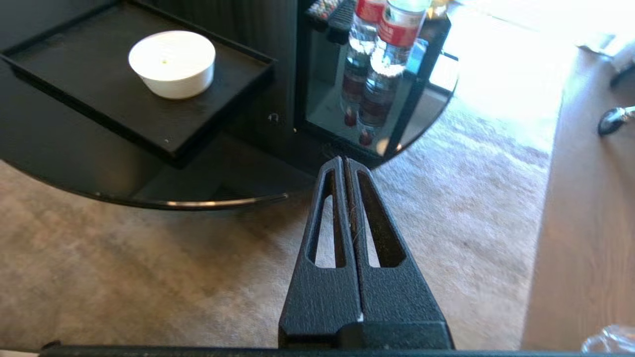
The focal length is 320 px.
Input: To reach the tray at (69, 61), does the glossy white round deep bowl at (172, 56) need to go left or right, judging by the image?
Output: Left
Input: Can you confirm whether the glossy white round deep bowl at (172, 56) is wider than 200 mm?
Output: No
